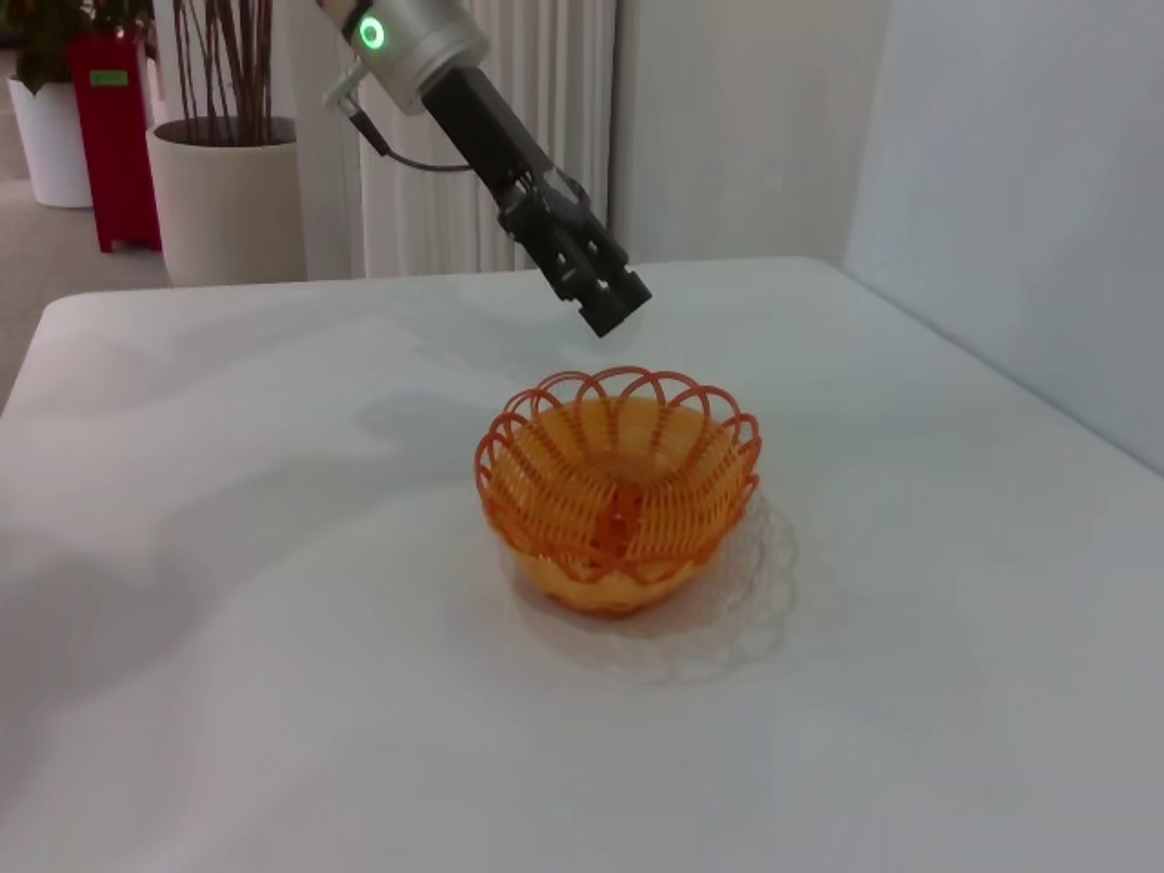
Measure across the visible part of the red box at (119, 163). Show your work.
Actual size ≈ 48.8 cm
Endpoints: (104, 35), (129, 242)
Size in the image = √((129 - 104)² + (242 - 35)²) = 209 px
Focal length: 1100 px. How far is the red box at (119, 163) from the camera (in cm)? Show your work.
Distance = focal length · actual size / size in the image = 1100 · 48.8 / 209 = 256.8 cm
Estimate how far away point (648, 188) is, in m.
1.65
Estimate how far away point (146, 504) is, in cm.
53.0
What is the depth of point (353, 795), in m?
0.37
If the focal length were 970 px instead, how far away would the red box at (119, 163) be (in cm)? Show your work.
Distance = focal length · actual size / size in the image = 970 · 48.8 / 209 = 226.5 cm
